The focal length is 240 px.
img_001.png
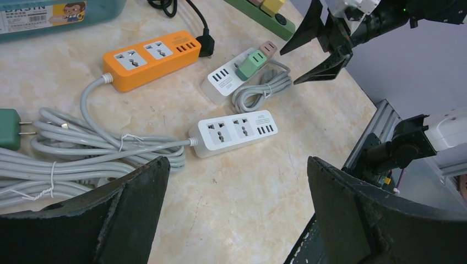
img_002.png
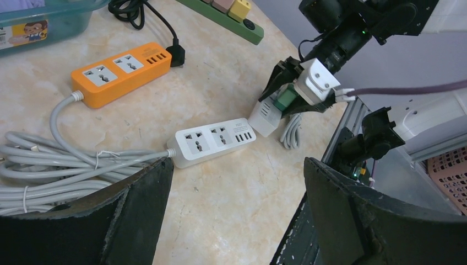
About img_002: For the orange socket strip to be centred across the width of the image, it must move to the right.
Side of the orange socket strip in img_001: left.
